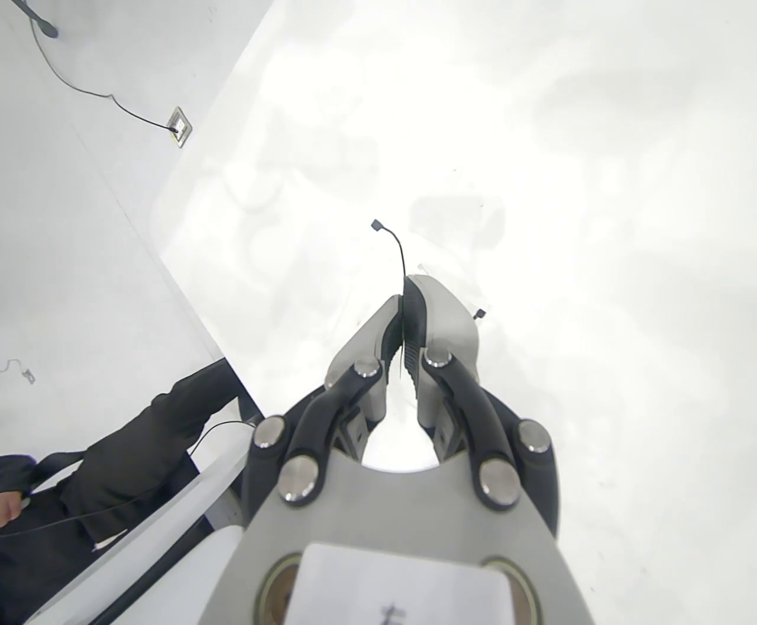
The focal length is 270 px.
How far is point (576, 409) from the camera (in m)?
0.197
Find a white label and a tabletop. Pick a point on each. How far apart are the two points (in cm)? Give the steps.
White label: at (402, 582), depth ≈ 4.4 cm
Tabletop: at (532, 177), depth ≈ 18.1 cm
Difference in the image plane ≈ 15.6 cm
Depth difference = 18.1 - 4.4 = 13.7 cm
Distance = √(difference in the image plane² + depth difference²) = √(15.6² + 13.7²) = 20.8 cm
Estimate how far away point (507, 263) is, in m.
0.196
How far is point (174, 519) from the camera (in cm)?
32.1
